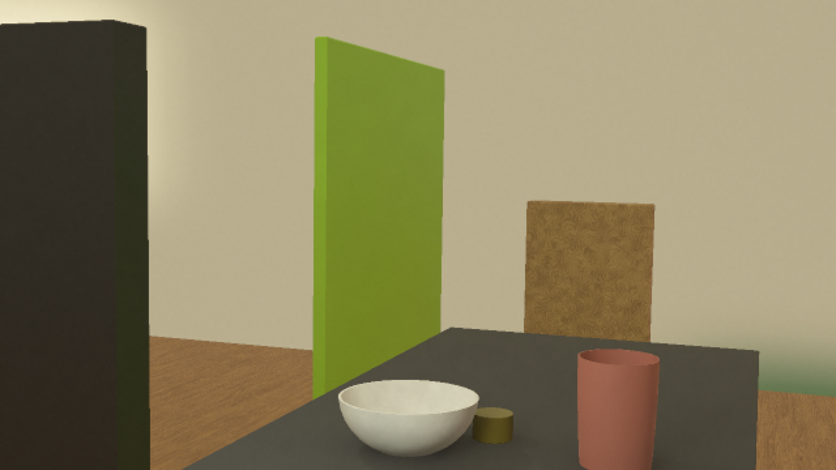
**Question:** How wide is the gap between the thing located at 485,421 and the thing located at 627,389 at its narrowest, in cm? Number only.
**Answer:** 9.2

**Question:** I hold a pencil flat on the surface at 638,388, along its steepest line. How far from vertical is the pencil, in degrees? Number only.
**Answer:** 1

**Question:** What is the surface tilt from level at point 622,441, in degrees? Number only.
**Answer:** 87

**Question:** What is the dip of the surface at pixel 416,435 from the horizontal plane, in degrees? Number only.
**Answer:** 63

